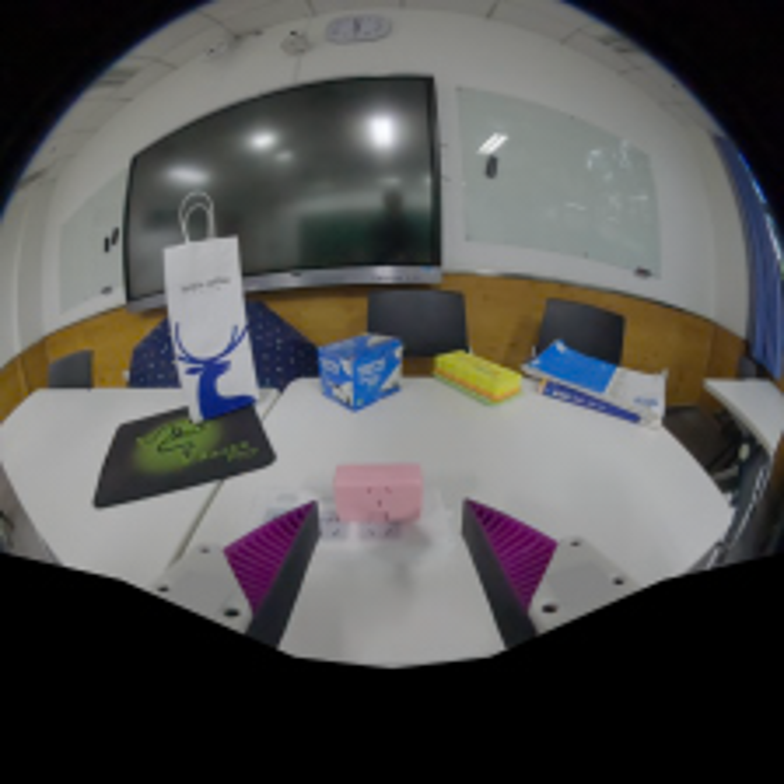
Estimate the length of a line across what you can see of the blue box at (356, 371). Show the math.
True span ~ 13.6 cm
Endpoints: (320, 371), (400, 371)
Span in pixels = 400 - 320 = 80 px
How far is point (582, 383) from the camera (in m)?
0.504
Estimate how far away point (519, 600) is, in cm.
7.1
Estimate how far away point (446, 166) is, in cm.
118.3
